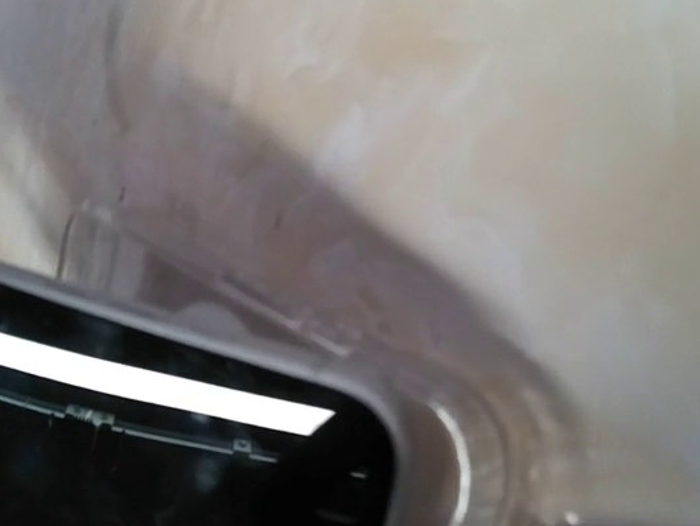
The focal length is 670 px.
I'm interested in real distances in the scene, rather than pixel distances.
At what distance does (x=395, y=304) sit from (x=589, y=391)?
3.7 centimetres

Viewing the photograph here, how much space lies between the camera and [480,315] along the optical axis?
103mm

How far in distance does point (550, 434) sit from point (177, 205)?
0.363 feet

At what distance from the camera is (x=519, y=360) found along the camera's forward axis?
0.320 feet

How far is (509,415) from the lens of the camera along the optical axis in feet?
0.321

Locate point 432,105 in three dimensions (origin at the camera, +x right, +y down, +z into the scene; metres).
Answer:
(0.014, -0.027, 0.112)

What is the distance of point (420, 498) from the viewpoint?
10.7cm

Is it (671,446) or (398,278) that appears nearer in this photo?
(671,446)

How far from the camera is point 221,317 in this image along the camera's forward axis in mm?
150

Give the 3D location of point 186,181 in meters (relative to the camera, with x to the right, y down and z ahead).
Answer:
(-0.041, -0.020, 0.165)

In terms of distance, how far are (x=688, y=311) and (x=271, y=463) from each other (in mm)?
63

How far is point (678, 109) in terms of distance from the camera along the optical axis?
83 millimetres

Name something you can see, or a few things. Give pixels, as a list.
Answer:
- clear phone case [472,457]

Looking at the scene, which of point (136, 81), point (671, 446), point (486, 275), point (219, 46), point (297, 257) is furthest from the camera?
point (136, 81)

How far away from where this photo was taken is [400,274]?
11.5cm

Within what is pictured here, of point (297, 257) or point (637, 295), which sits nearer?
point (637, 295)

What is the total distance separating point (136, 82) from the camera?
190 millimetres

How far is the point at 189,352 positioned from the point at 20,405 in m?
0.041
